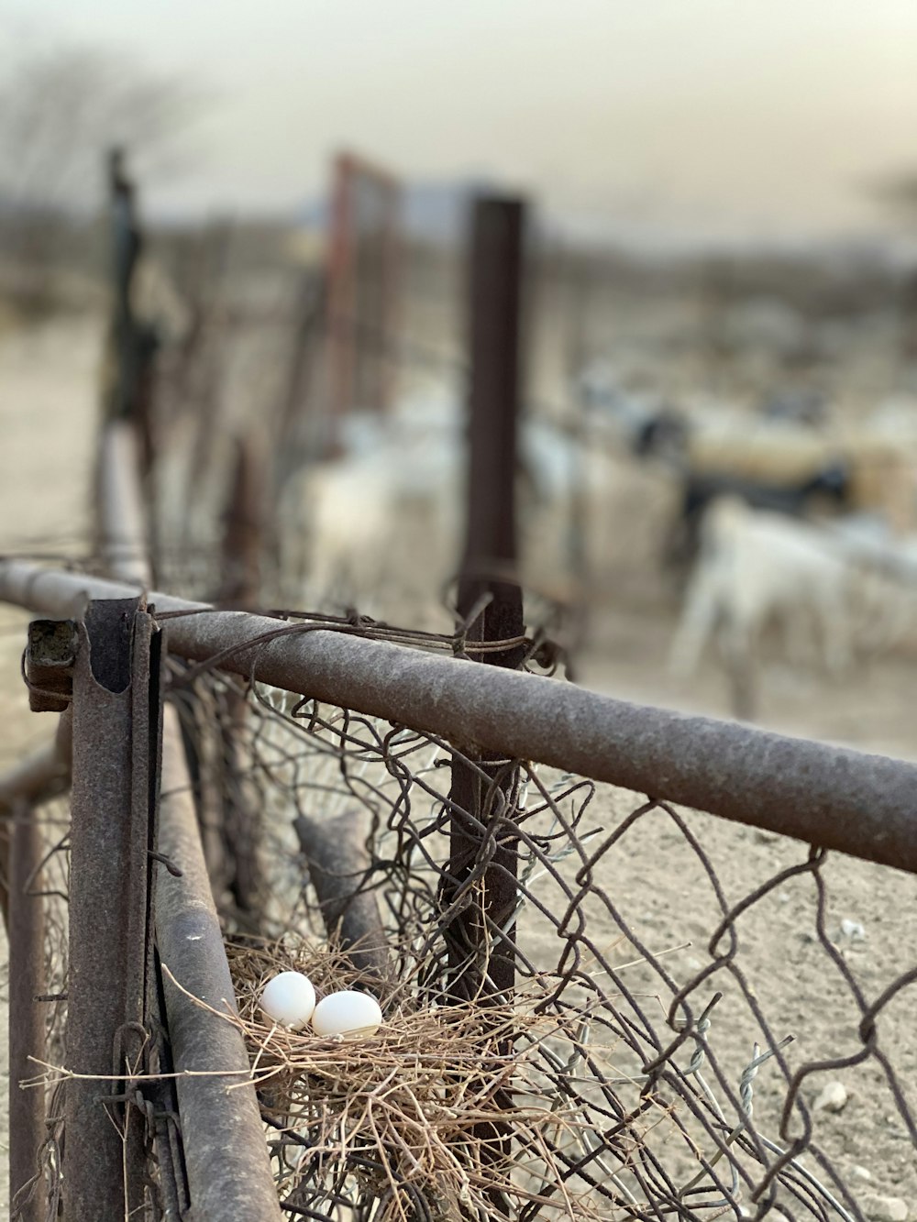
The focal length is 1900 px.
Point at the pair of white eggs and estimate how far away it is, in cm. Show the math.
Position in the image: (323, 1015)
Edges: (262, 994), (381, 1022)
Size in the image = sqrt((381 - 262)^2 + (1022 - 994)^2) = 122 px
True size ≈ 6.1 cm
Distance = focal length * true size / size in the image = 1900 * 6.1 / 122 = 95.0 cm
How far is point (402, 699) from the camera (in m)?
0.868
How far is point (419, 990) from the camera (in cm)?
96.1
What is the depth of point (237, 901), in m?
1.340
